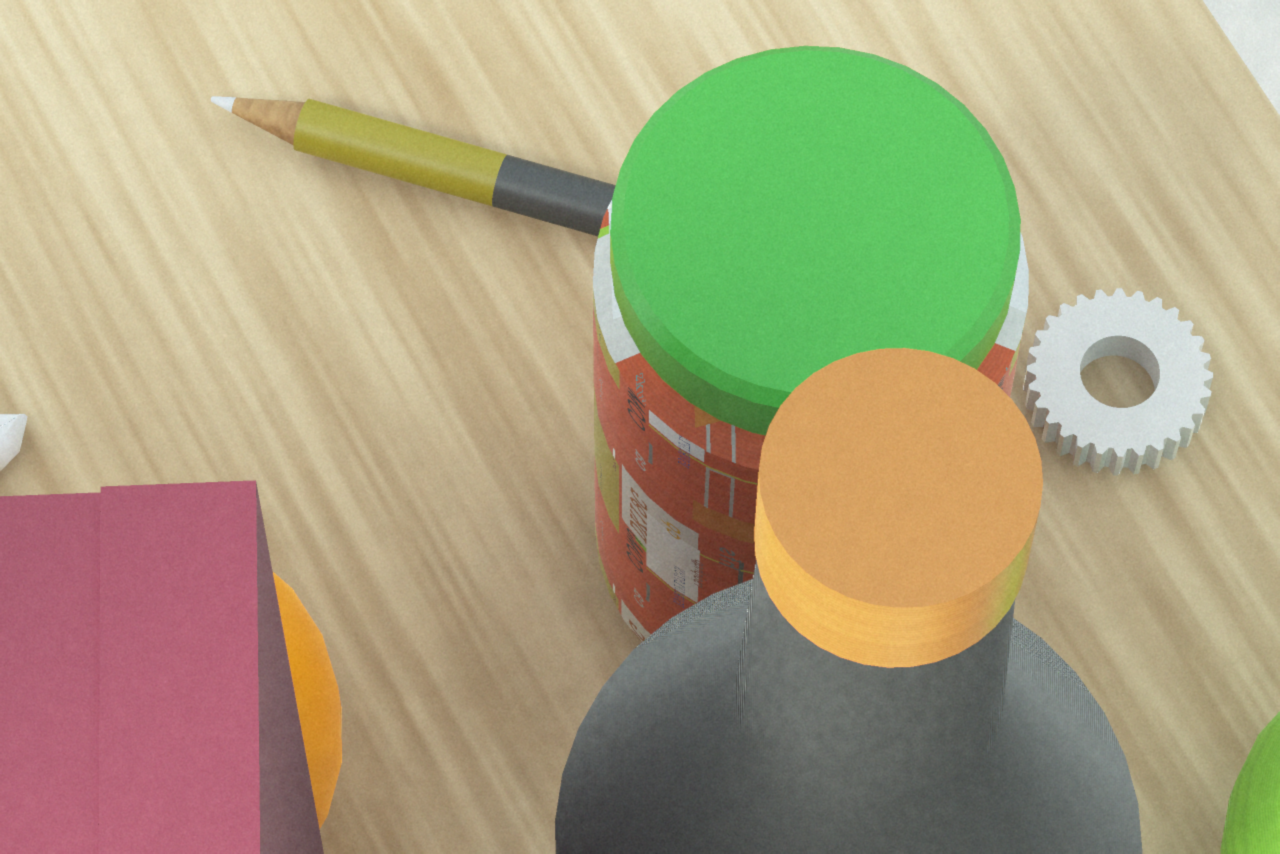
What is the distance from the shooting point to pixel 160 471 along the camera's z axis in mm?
795

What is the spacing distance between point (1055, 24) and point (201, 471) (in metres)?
0.183

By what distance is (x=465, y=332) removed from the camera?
31.78 inches

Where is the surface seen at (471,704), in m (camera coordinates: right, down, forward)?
(-0.030, 0.049, 0.777)

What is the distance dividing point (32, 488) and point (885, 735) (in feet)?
1.081

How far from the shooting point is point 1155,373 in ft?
2.625

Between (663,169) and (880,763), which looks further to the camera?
(663,169)

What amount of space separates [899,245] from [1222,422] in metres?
0.144

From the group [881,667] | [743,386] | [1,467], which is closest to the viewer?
[881,667]

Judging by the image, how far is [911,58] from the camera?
831 millimetres

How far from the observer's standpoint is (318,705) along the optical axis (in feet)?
2.376

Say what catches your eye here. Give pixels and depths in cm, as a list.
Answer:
- gear (1137, 342): 79.9 cm
- jar (774, 286): 67.2 cm

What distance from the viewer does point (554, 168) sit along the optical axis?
812 millimetres

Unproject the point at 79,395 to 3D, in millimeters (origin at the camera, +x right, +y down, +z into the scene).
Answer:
(-102, -6, 802)

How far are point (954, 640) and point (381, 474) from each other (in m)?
0.333

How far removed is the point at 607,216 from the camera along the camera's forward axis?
698 mm

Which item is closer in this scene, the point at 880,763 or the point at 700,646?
the point at 880,763

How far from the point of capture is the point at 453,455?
2.615ft
